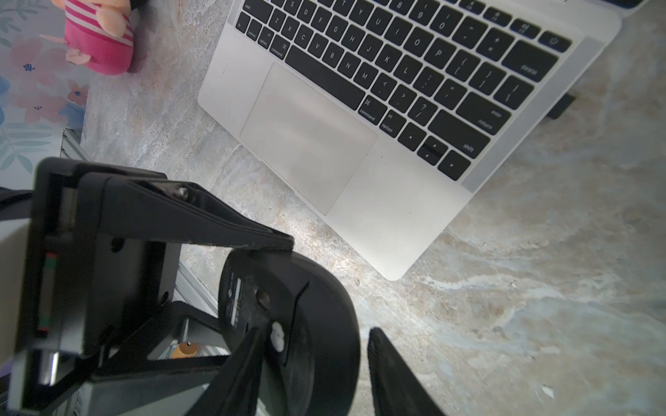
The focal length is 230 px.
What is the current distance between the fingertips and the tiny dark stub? Estimated at 212 millimeters.
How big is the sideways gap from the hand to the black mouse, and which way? 1 millimeter left, roughly.
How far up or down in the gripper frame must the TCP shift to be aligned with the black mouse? Go 21 millimeters up.
